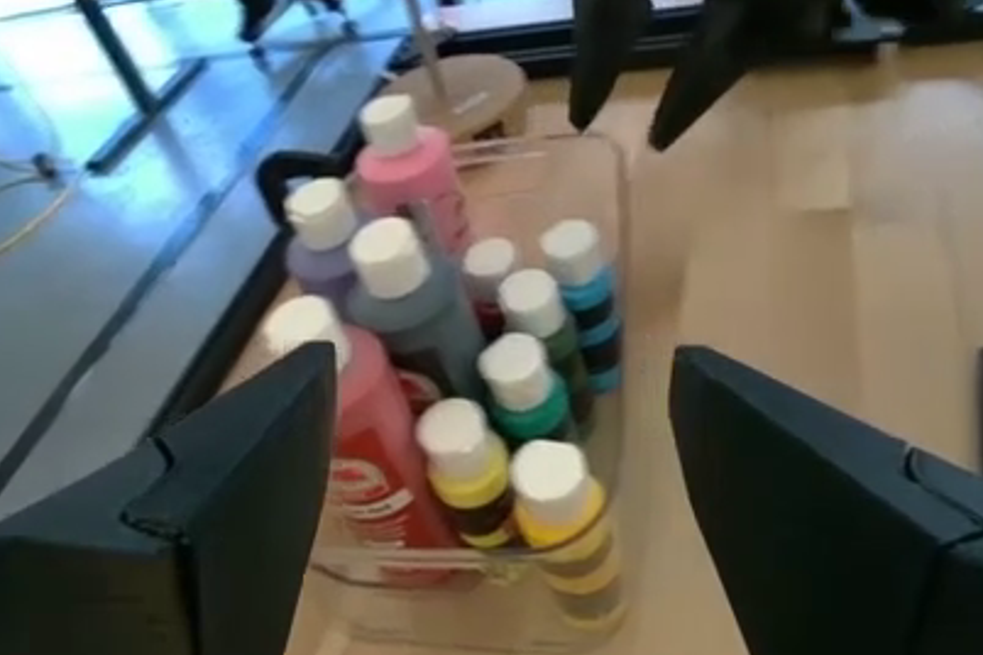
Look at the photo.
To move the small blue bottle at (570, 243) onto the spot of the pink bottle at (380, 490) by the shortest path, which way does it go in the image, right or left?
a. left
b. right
a
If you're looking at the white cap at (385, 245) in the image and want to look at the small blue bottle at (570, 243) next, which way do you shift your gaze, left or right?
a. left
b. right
b
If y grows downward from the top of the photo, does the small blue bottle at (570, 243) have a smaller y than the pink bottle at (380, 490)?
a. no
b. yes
b
